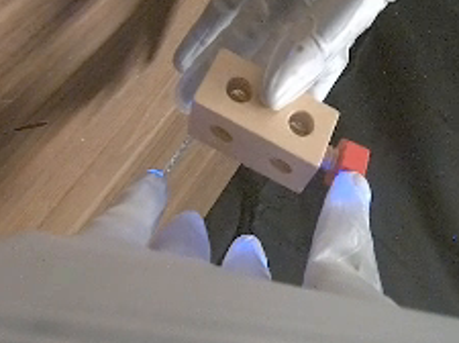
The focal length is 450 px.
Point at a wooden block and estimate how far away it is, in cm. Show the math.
Location: (266, 123)
Edge pixels: (197, 88), (324, 155)
Apparent span = √((324 − 197)² + (155 − 88)²) = 144 px
Real span ≈ 6.2 cm
Distance = focal length × real span / apparent span = 450 × 6.2 / 144 = 19.4 cm
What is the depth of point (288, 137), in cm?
20.3
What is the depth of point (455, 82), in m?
0.951
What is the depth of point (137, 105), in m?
0.322
